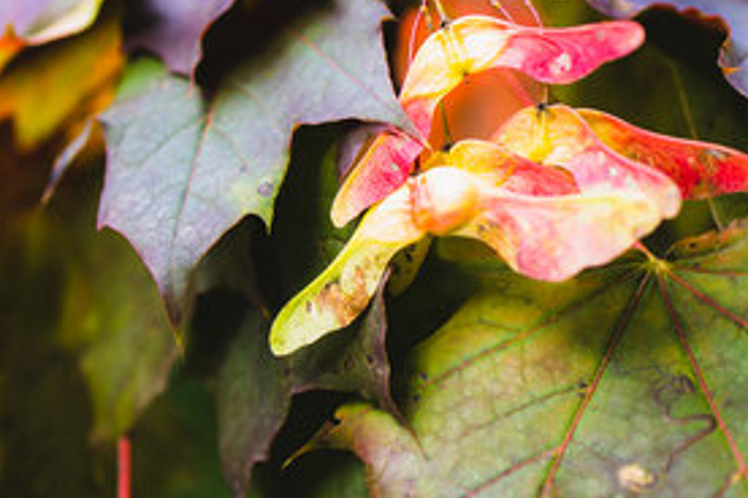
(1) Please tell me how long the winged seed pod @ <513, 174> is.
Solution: 0.062 m.
